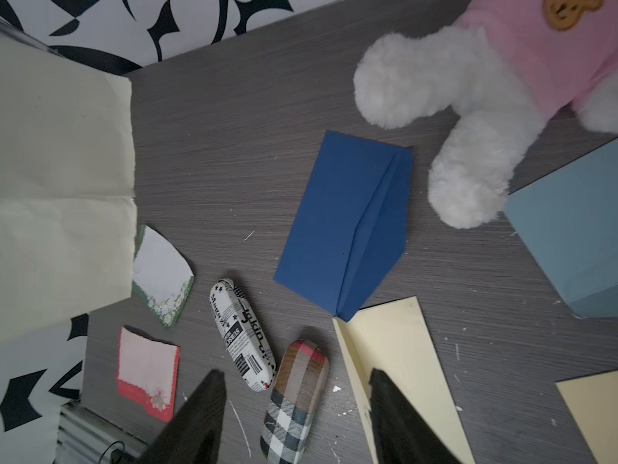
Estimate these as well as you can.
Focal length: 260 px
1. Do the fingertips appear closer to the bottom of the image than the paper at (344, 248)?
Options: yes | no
yes
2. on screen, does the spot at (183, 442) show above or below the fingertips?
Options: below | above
below
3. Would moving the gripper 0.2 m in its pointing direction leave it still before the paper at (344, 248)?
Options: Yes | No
Yes
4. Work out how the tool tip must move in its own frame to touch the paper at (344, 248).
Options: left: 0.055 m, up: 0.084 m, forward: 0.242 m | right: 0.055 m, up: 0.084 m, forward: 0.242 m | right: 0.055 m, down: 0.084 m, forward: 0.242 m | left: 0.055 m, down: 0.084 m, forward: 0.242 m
right: 0.055 m, down: 0.084 m, forward: 0.242 m
